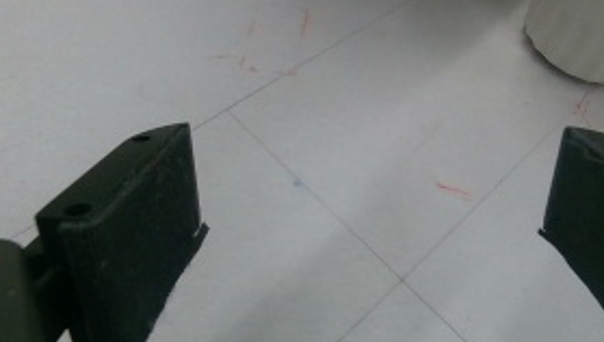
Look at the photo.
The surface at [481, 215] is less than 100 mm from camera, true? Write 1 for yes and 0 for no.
0

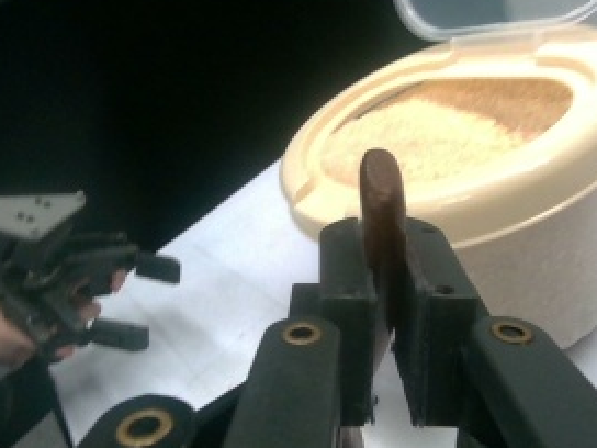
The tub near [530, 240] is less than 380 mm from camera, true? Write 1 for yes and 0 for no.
1

